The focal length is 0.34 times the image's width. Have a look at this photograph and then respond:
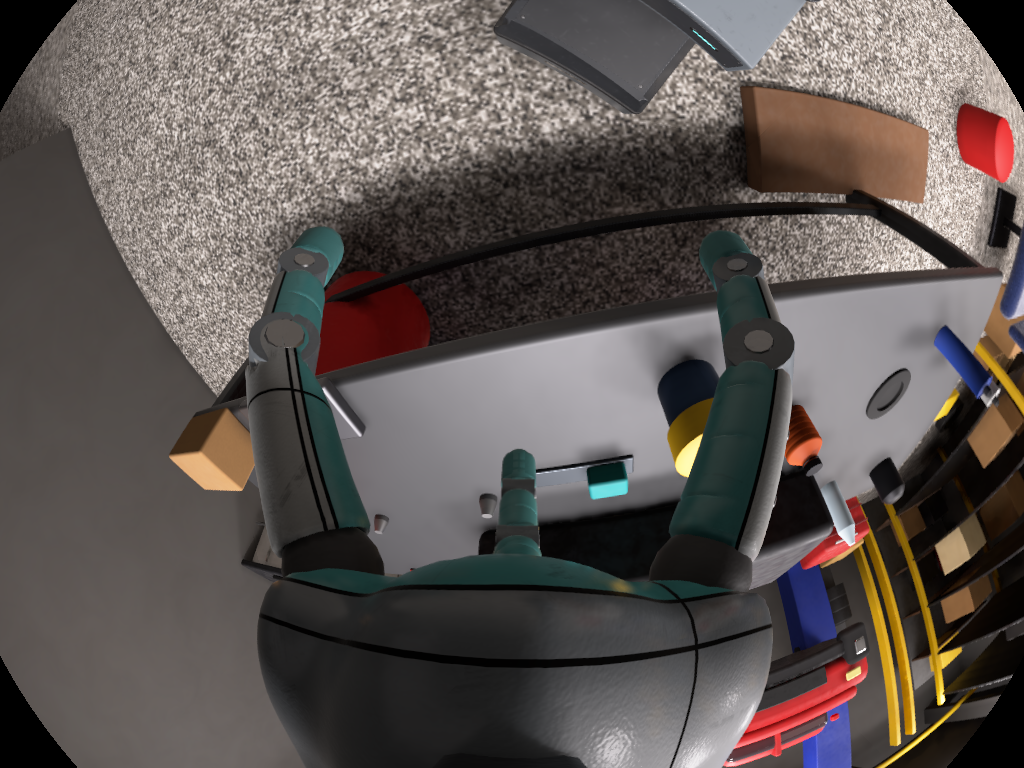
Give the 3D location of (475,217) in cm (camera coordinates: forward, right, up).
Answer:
(115.1, -13.1, 59.6)

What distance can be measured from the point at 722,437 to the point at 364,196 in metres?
1.370

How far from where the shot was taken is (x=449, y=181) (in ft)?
3.470

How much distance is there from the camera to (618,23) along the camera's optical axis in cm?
50.7

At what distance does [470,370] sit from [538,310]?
36.88 inches

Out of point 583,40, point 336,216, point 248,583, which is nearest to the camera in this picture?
point 583,40

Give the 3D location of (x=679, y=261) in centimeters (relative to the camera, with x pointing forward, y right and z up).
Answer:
(122.0, 66.5, 48.6)

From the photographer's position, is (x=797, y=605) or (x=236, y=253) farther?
(x=797, y=605)

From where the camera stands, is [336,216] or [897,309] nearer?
[897,309]

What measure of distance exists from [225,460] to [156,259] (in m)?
1.687

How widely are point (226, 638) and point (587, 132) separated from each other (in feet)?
10.974

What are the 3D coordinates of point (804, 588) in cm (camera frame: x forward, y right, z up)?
(236.4, 316.2, -221.1)

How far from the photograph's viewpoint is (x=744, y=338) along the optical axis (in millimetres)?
67

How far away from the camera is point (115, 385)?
41.71 inches

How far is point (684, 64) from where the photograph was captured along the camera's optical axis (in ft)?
2.308

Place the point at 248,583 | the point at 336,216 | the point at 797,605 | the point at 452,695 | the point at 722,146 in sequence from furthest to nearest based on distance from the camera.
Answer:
the point at 797,605
the point at 248,583
the point at 336,216
the point at 722,146
the point at 452,695

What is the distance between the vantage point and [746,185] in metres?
0.965

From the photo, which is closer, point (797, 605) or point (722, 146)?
point (722, 146)

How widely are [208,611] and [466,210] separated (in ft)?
9.038

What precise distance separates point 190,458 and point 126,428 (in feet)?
5.194

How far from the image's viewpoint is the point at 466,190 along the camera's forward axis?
3.547 ft

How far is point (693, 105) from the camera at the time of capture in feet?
2.632

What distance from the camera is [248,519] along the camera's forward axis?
190.3cm
